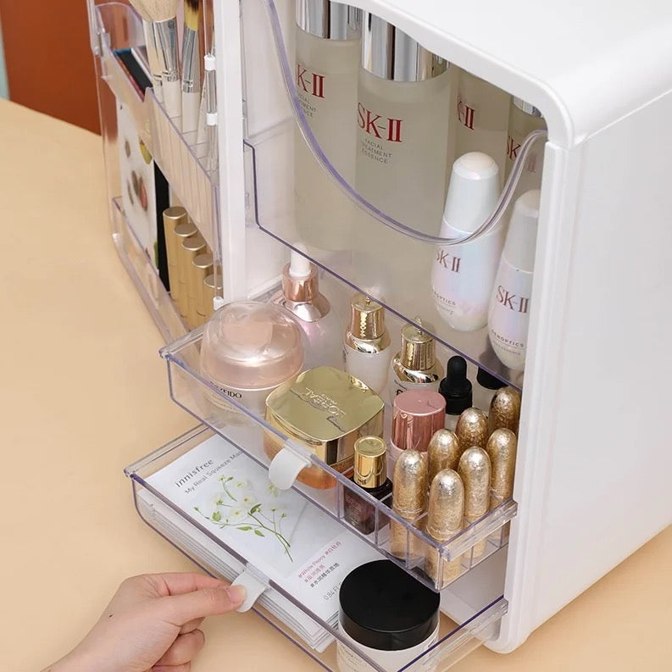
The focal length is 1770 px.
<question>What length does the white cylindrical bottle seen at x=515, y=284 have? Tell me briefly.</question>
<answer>Physically, the white cylindrical bottle seen at x=515, y=284 is about 101mm in length.</answer>
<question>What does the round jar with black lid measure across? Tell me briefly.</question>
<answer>The real-world width of the round jar with black lid is close to 66mm.</answer>
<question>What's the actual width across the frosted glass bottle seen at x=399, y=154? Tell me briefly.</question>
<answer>The frosted glass bottle seen at x=399, y=154 has a width of 55mm.</answer>
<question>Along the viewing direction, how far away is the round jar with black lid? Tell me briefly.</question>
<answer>Along the camera's viewing axis, the round jar with black lid is 1131mm out.</answer>
